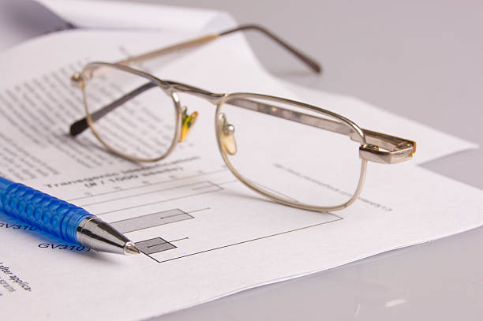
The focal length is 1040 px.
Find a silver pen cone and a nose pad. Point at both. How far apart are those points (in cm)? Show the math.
Silver pen cone: at (103, 237), depth: about 29.5 cm
Nose pad: at (227, 136), depth: about 37.0 cm
Offset across the image: about 4.6 cm
Depth offset = 37.0 - 29.5 = 7.5 cm
Total distance = sqrt(offset across the image^2 + depth offset^2) = sqrt(4.6^2 + 7.5^2) = 8.8 cm
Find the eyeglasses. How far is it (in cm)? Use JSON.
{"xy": [241, 129], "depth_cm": 40.8}
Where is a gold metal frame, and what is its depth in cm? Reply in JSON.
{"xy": [245, 101], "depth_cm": 35.9}
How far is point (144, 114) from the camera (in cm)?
43.5
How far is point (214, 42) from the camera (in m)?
0.49
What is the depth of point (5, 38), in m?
0.48
